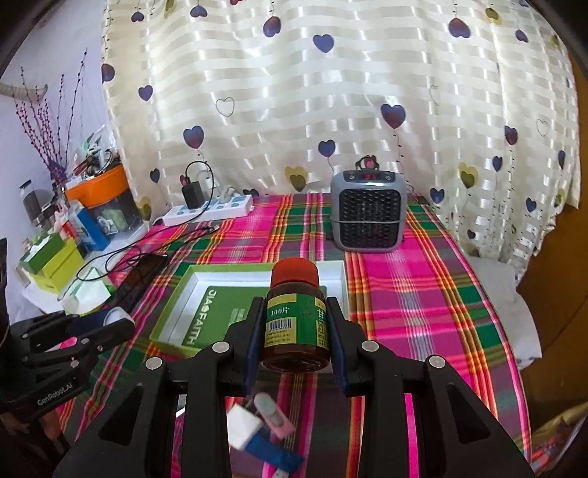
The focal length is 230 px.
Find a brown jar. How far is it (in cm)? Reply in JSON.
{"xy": [297, 339], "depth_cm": 8.6}
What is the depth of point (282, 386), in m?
0.206
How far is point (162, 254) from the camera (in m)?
0.444
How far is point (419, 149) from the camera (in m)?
0.449
